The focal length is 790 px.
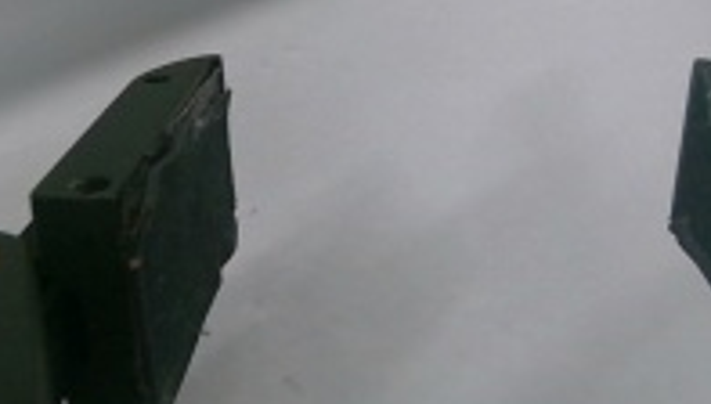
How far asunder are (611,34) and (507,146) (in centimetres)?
3.7

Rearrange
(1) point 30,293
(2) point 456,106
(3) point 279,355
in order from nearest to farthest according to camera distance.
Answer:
(1) point 30,293
(3) point 279,355
(2) point 456,106

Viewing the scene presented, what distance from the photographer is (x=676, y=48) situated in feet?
0.518

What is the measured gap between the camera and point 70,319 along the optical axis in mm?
77

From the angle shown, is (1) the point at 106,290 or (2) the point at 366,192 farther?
(2) the point at 366,192

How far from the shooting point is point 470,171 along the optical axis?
0.142m

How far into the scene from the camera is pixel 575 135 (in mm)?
147

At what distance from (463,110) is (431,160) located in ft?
0.042

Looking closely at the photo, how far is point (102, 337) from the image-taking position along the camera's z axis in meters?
0.077

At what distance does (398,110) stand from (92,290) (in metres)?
0.082

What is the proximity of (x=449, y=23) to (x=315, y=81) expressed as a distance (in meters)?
0.030

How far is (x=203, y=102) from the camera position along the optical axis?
0.092 m

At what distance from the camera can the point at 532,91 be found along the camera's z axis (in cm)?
15.0

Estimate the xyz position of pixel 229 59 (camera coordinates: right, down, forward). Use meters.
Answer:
(-0.023, -0.027, 0.147)

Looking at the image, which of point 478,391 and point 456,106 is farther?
point 456,106

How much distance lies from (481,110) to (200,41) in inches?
2.16

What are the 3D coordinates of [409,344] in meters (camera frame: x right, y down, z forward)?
(0.009, 0.023, 0.129)

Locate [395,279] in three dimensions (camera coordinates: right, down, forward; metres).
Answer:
(0.007, 0.013, 0.133)

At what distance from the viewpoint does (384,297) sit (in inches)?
5.19

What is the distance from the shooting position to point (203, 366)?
125 millimetres

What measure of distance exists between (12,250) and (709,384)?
0.360ft

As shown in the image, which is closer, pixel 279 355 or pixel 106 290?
pixel 106 290

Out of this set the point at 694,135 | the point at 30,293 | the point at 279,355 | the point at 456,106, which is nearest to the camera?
the point at 30,293
